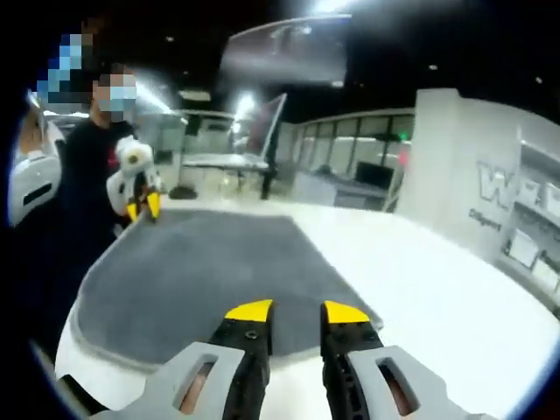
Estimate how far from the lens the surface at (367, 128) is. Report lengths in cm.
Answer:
Around 369.9 cm
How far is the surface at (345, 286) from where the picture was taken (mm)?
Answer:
Around 272 mm
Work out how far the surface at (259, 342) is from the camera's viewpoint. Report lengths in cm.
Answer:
Around 6.9 cm
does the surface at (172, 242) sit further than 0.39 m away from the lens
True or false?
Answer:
False
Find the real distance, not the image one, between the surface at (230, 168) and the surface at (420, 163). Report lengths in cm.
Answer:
Around 260.4 cm
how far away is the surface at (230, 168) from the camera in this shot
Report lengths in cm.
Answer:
Around 52.6 cm
